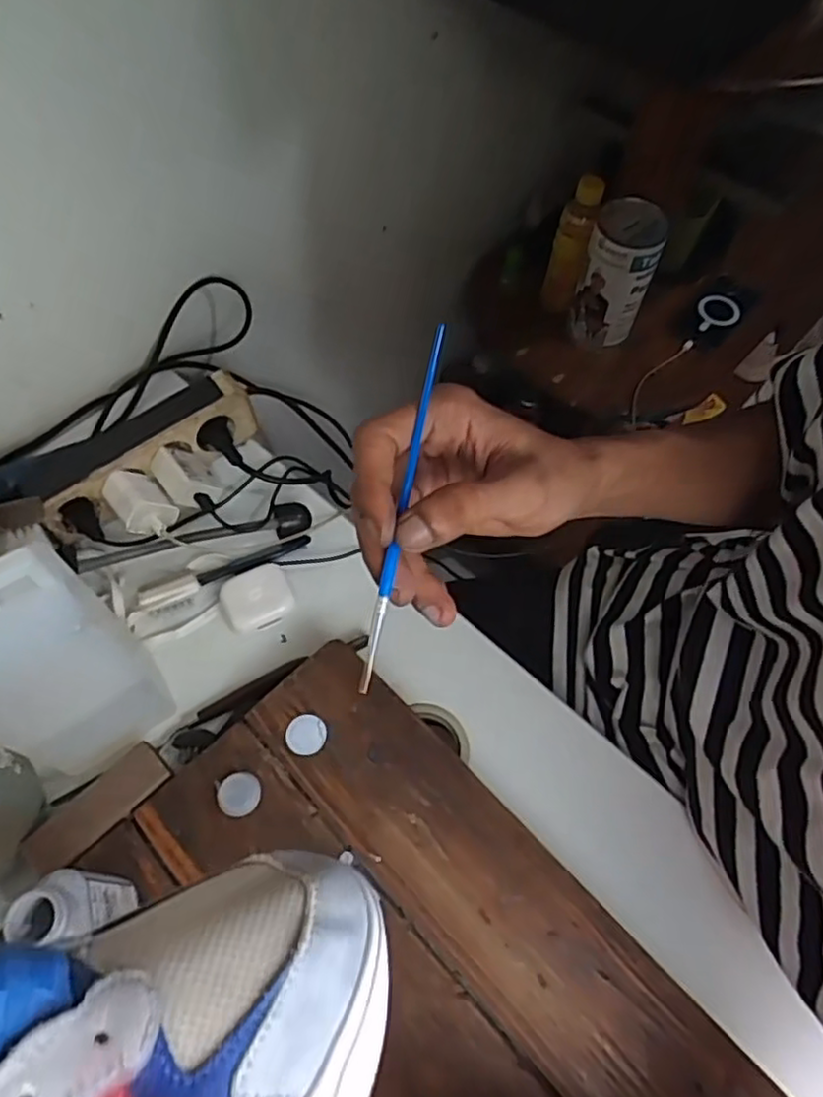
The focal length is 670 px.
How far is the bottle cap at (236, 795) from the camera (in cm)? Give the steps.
Endpoints: (239, 771), (239, 819)
Physical size ≈ 3.1 cm
Apparent size = 819 − 771 = 48 px
Depth = focal length × physical size / apparent size = 670 × 3.1 / 48 = 43.3 cm
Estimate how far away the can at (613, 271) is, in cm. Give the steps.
Endpoints: (641, 199), (592, 347)
Physical size ≈ 19.7 cm
Apparent size = √((641 − 592)² + (347 − 199)²) = 156 px
Depth = focal length × physical size / apparent size = 670 × 19.7 / 156 = 84.6 cm
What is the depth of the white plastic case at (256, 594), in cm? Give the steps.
Endpoints: (221, 614), (289, 585)
Physical size ≈ 5.8 cm
Apparent size = √((289 − 221)² + (614 − 585)²) = 74 px
Depth = focal length × physical size / apparent size = 670 × 5.8 / 74 = 52.5 cm
